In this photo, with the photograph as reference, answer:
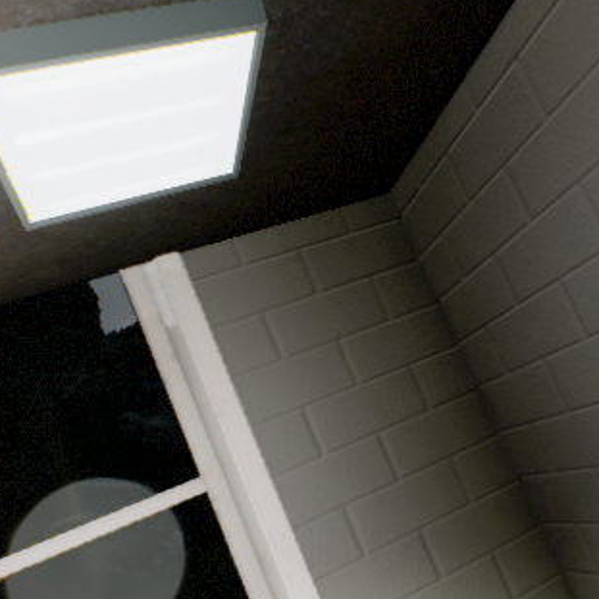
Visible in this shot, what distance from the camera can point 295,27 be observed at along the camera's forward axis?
4.14ft

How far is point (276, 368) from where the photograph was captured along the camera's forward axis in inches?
77.1

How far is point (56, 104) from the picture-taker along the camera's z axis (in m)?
1.13

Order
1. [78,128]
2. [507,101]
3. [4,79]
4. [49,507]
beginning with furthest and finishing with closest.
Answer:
[49,507] → [507,101] → [78,128] → [4,79]

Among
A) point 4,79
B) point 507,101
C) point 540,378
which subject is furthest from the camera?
point 540,378

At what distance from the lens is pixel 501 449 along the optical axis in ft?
6.58

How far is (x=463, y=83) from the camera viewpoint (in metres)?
1.71

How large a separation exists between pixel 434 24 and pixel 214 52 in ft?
1.79

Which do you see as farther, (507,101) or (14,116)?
(507,101)

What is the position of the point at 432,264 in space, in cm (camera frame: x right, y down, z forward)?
(46, -11, 212)

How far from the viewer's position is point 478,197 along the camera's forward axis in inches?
70.1

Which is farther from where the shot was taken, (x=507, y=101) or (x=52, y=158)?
(x=507, y=101)

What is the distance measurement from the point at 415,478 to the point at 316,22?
4.36 ft

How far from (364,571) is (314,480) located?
0.32 metres

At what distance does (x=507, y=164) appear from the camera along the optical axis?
1.63 meters

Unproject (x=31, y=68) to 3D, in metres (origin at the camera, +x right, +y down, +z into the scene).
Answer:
(-0.40, -0.34, 1.02)

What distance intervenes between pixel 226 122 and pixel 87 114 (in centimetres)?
30

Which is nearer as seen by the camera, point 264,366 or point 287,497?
point 287,497

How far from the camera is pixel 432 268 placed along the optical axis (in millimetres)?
2128

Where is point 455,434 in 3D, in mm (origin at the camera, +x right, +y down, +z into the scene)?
(528, 460, 1994)

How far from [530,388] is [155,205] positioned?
1187 millimetres

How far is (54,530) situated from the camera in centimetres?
185

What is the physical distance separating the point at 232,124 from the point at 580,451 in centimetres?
126
